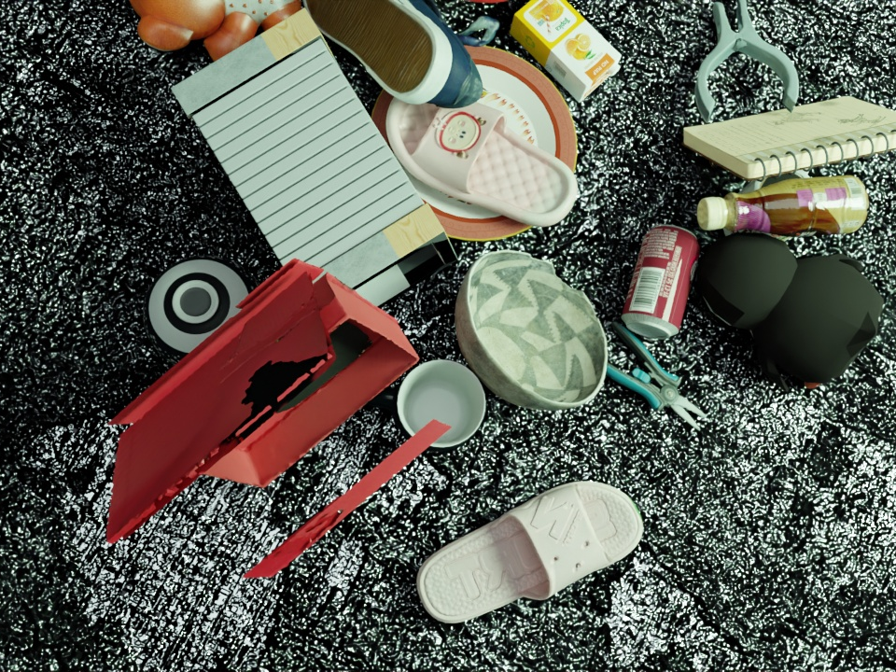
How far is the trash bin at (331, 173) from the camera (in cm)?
84.2
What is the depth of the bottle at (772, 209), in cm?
86.9
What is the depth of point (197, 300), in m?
0.82
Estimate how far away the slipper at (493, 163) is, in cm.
90.6
